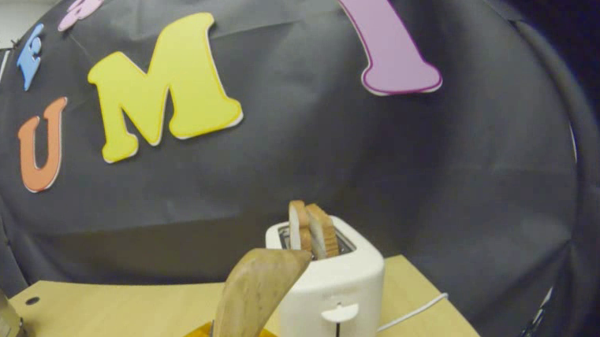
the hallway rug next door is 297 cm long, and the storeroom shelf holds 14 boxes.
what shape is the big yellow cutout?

it's shaped like a capital letter m.

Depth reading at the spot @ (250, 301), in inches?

3.3 in

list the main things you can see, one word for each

toaster, bread, table, letters, cord

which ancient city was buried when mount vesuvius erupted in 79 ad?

pompeii was buried by the eruption, along with nearby towns like herculaneum.

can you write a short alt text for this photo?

two slices of bread stick out of a white toaster on a light wooden table, with colourful letters on a black backdrop behind.

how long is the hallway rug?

297 cm

